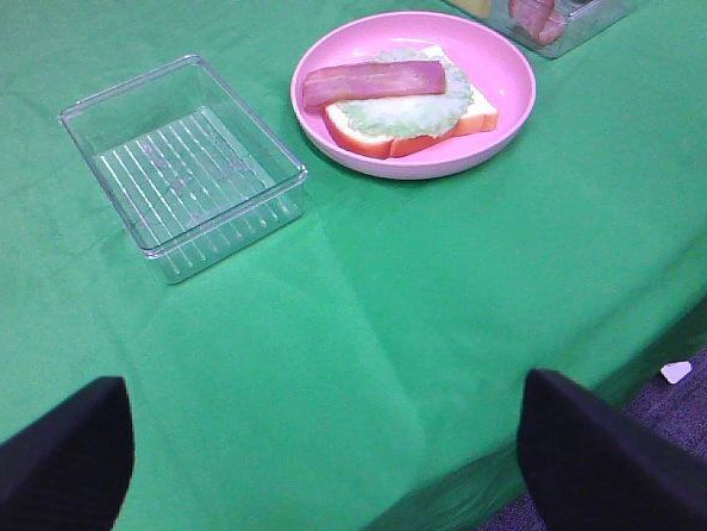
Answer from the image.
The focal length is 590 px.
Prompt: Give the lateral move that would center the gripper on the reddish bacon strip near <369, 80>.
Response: 4.7 cm to the right

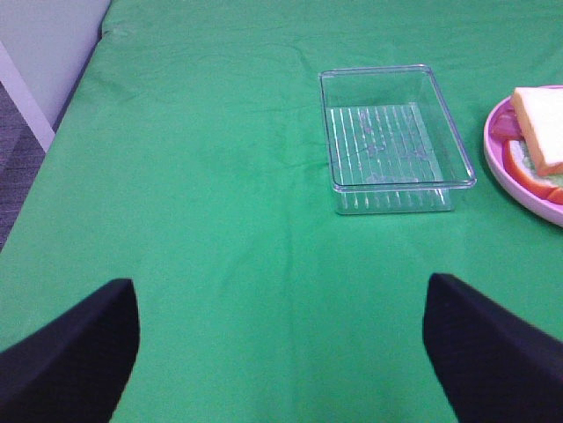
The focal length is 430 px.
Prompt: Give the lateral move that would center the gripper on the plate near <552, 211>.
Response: 25.6 cm to the right

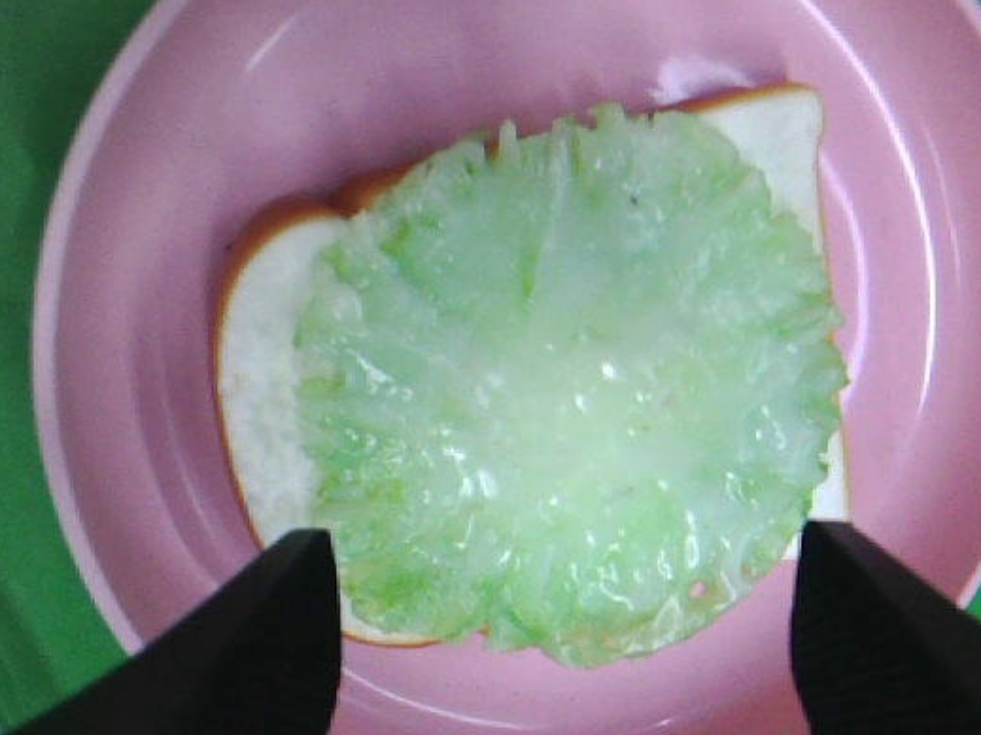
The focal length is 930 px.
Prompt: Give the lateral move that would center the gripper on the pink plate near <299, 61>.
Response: 4.8 cm to the left

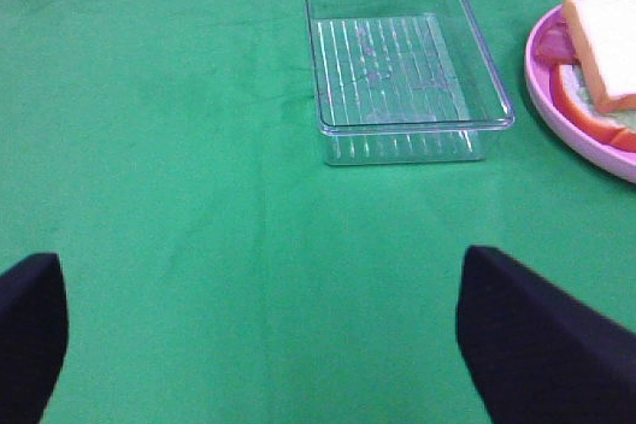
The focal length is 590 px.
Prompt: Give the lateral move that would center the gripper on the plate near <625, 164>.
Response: 25.2 cm to the right

